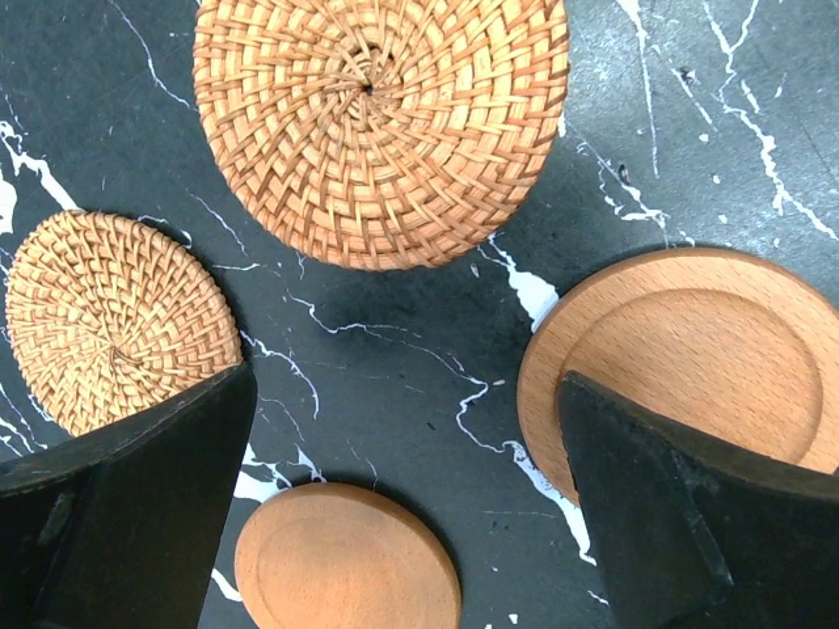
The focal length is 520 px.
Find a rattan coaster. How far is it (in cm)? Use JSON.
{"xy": [380, 130], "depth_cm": 14.3}
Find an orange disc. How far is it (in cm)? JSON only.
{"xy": [331, 556], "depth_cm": 19.1}
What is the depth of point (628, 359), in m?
0.148
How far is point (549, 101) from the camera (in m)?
0.131
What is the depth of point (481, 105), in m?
0.135
